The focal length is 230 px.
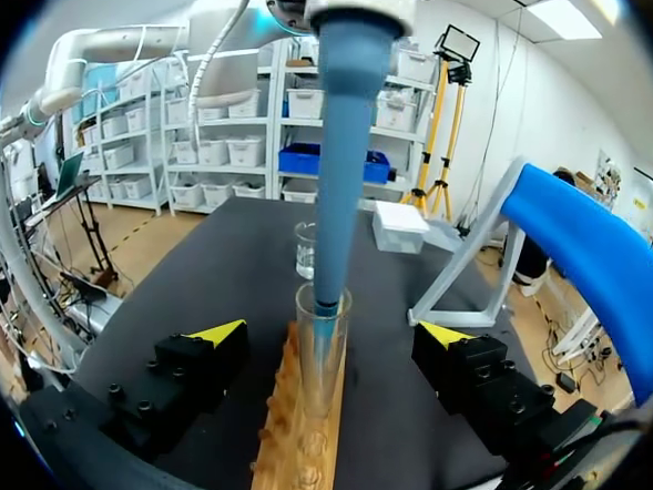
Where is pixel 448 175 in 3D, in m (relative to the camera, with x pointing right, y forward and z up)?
(1.255, 2.109, 0.715)

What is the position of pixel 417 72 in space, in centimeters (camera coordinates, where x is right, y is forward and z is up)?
(64.6, 125.4, 124.3)

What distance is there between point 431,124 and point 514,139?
55.28 inches

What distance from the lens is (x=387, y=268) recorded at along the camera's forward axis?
0.445 meters

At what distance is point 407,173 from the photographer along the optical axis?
207.9 cm

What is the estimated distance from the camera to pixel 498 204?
0.692 feet

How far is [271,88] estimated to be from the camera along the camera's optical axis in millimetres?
1431

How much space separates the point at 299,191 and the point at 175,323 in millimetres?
1850

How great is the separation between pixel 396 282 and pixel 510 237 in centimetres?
22.0

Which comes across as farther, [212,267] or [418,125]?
[418,125]

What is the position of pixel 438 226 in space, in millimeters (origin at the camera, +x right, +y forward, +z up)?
(281, 540, 46)

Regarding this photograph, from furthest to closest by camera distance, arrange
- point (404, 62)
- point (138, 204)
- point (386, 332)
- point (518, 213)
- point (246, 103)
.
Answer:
point (138, 204) → point (246, 103) → point (404, 62) → point (386, 332) → point (518, 213)

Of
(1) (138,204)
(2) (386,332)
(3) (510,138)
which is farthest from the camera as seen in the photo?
(1) (138,204)

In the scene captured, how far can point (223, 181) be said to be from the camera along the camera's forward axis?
208.2cm

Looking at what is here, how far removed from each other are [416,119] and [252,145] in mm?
1442

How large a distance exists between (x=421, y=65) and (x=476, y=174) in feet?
4.420

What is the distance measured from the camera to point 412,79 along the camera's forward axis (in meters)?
1.295

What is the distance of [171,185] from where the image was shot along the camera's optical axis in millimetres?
1951

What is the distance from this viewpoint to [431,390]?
23.0 cm

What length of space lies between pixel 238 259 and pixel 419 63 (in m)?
1.738

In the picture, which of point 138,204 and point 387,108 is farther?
point 138,204

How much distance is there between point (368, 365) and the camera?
0.875 feet

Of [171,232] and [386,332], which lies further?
[171,232]
